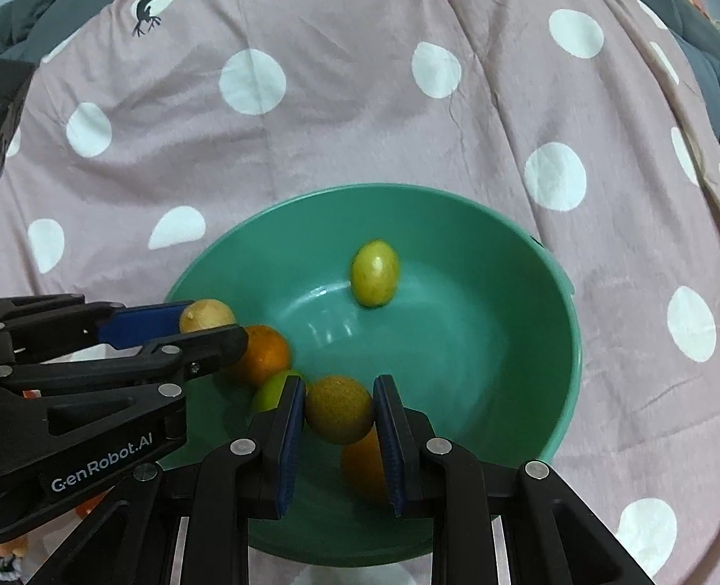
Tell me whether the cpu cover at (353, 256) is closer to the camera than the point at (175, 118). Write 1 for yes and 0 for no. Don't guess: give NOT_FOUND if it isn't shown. NOT_FOUND
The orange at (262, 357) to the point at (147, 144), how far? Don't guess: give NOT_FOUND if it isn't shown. 27.1 cm
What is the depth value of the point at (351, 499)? 14.1 cm
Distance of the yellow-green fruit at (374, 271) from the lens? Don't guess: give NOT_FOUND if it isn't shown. 21.3 cm
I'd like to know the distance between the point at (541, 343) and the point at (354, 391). 9.8 cm
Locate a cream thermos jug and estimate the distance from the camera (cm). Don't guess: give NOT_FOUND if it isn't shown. NOT_FOUND
